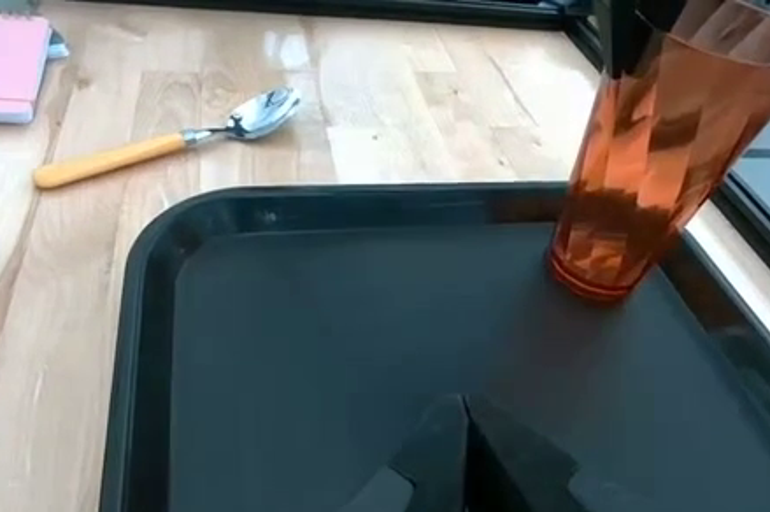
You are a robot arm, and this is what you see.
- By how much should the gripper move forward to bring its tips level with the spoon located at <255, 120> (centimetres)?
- It's 34 centimetres.
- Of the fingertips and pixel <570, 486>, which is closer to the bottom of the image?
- Pixel <570, 486> is nearer the bottom of the image than the fingertips.
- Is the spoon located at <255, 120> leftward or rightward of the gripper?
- Looks like left.
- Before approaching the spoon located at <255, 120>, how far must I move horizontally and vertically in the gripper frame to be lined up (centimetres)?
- The gripper should go 12 centimetres to the left and 5 centimetres up.
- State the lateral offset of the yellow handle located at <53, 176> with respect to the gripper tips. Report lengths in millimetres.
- Around 228 millimetres to the left.
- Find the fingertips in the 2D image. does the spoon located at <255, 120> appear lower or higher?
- In the 2D image, the spoon located at <255, 120> appears higher than the fingertips.
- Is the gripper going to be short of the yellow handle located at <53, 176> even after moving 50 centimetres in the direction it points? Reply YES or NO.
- NO
